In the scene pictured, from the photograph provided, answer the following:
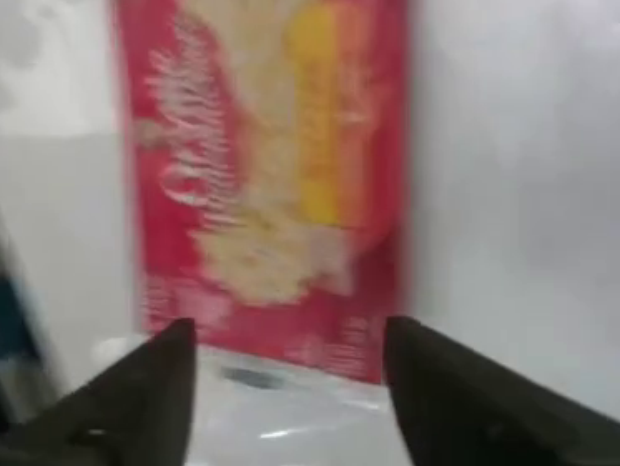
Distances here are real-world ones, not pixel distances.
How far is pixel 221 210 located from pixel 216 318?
1.74 inches

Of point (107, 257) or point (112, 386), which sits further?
point (107, 257)

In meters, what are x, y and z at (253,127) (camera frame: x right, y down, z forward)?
(-0.019, -0.035, 0.179)

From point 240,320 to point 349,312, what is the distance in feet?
0.151

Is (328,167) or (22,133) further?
(22,133)

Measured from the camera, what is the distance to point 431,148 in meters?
0.164

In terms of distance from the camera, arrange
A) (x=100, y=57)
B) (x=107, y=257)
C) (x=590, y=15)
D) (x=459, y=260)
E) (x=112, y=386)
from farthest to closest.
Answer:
1. (x=107, y=257)
2. (x=100, y=57)
3. (x=459, y=260)
4. (x=590, y=15)
5. (x=112, y=386)

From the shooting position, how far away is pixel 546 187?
0.151 metres

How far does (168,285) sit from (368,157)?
0.101m

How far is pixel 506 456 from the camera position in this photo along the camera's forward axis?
2.71 inches

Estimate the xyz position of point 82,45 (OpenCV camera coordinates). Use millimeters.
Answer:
(-100, -82, 226)

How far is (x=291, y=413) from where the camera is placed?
0.706ft

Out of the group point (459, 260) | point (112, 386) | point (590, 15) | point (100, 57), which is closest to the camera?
point (112, 386)

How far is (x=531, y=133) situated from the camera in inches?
5.90

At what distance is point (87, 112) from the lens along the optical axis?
23.4cm

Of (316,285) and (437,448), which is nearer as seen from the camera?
(437,448)

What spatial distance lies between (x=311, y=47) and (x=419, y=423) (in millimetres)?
117

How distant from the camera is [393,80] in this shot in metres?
0.160

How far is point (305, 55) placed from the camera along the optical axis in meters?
0.167

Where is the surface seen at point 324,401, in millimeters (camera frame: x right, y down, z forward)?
(5, 64, 205)

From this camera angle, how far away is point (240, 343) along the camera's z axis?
20.5 centimetres

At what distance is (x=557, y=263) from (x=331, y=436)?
105mm

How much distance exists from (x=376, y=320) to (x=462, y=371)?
0.308ft
